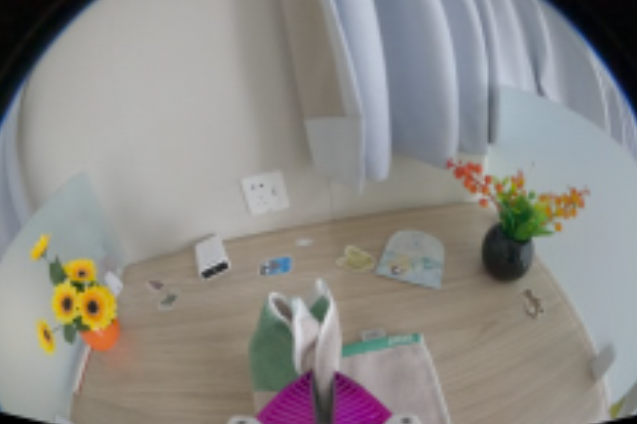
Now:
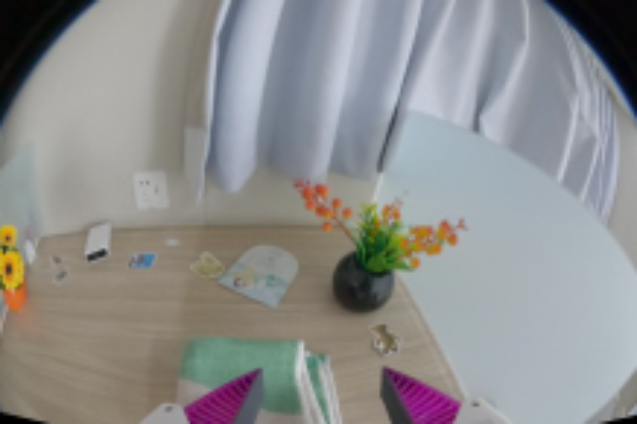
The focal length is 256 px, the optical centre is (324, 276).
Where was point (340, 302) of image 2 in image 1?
[491, 274]
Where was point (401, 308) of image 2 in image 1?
[535, 272]
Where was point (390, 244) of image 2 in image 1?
[534, 212]
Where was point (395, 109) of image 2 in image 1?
[489, 85]
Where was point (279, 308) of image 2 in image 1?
[443, 288]
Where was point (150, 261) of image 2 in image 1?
[287, 265]
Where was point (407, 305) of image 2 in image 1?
[538, 269]
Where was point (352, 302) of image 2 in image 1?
[503, 272]
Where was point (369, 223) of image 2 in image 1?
[508, 195]
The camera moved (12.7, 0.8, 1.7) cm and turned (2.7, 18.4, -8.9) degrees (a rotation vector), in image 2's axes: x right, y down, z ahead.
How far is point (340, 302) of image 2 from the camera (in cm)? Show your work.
Match in image 1: (491, 274)
Lens distortion: too large to triangulate
Depth ≈ 42.8 cm
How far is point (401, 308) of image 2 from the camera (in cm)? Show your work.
Match in image 1: (535, 272)
Lens distortion: too large to triangulate
Depth ≈ 46.1 cm
